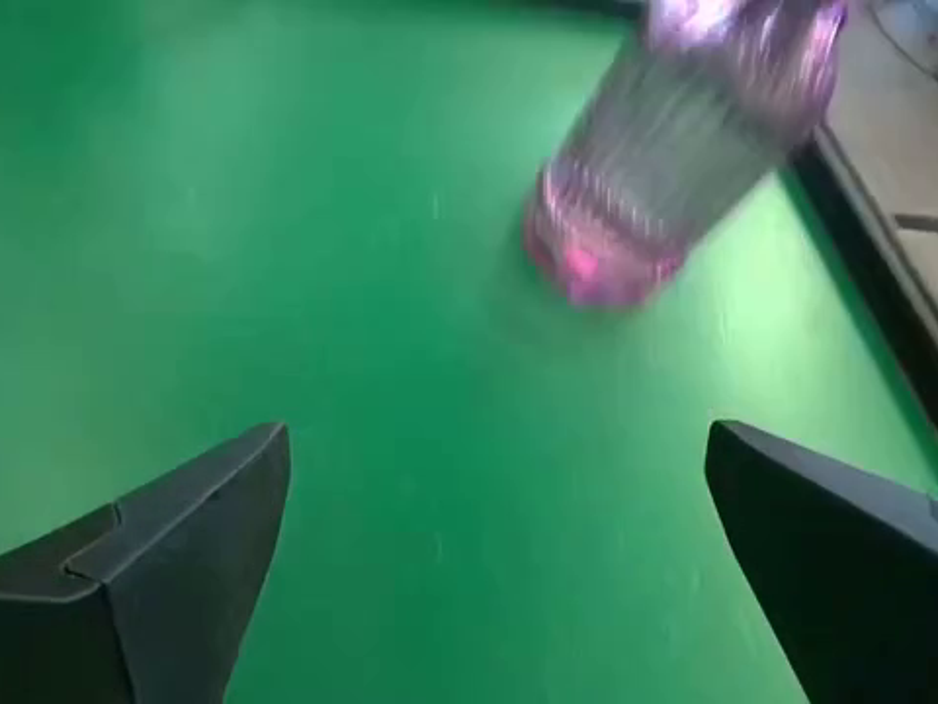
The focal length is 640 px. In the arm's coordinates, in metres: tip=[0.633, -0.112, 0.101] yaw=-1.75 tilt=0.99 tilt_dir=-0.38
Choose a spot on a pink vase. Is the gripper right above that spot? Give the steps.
Pink vase: pixel (673, 159)
Where the gripper would land: (400, 584)
Gap right in the picture: about 0.063 m
Gap up in the picture: about 0.112 m
Picture right, in the arm's axes = (cos(yaw), sin(yaw)) = (cos(-1.75), sin(-1.75)) = (-0.178, -0.984)
Picture up, in the arm's axes = (-sin(yaw), cos(yaw)) = (0.984, -0.178)
Move = gap right * picture right + gap up * picture up = 0.063 * (-0.178, -0.984) + 0.112 * (0.984, -0.178) = (0.099, -0.082) m
Target = tip + move = (0.633, -0.112) + (0.099, -0.082) = (0.732, -0.194) m
Length of the move = sqrt(0.099^2 + (-0.082)^2) = 0.129 m
Lined up (within 0.02 m)? 0.129 >= 0.02, so no
